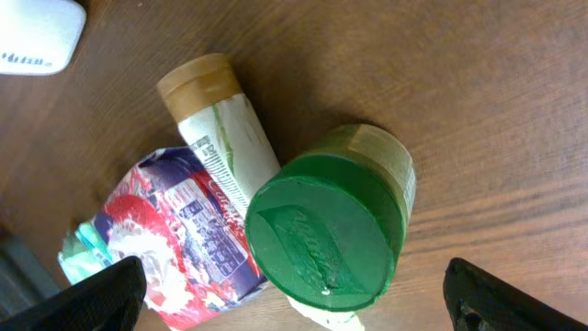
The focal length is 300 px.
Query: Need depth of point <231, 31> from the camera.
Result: 199mm
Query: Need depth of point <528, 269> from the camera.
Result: 169mm
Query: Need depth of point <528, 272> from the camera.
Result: 169mm
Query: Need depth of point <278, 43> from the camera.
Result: 187mm
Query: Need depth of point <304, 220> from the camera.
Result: 119mm
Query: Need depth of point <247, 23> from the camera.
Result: 192mm
